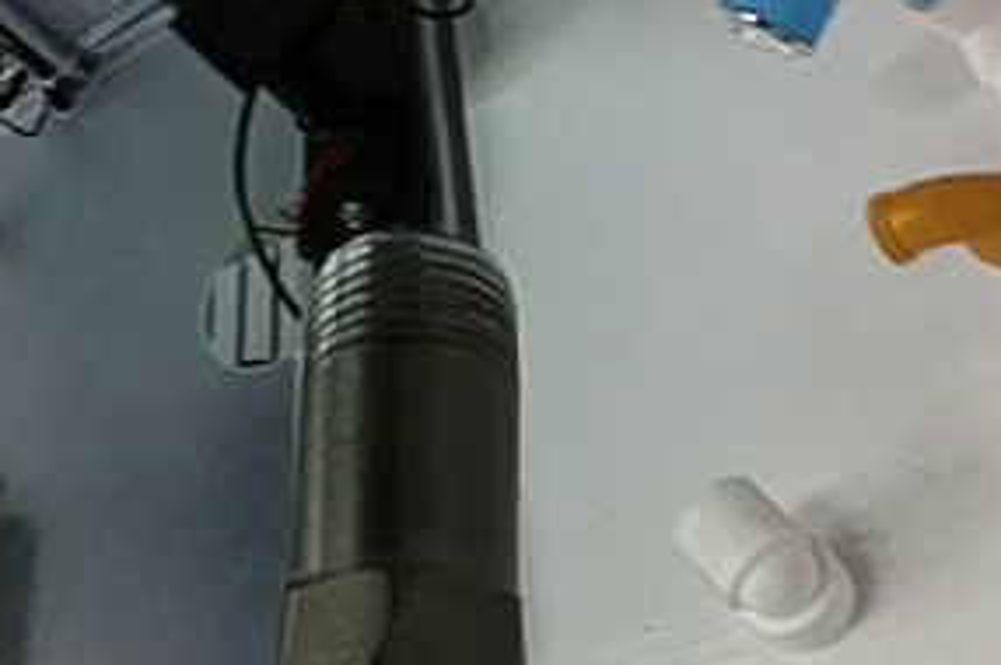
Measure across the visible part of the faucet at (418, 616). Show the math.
True size ~ 1.8 cm
Endpoints: (285, 614), (520, 619)
Size in pixels = sqrt((520 - 285)**2 + (619 - 614)**2) = 235 px
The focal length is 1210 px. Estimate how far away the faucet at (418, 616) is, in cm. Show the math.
Distance = focal length * true size / size in pixels = 1210 * 1.8 / 235 = 9.3 cm
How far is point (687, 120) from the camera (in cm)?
53.4
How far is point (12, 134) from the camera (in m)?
0.883
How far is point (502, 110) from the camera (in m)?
0.608
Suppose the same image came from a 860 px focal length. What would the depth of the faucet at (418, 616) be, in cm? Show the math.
Distance = focal length * true size / size in pixels = 860 * 1.8 / 235 = 6.6 cm
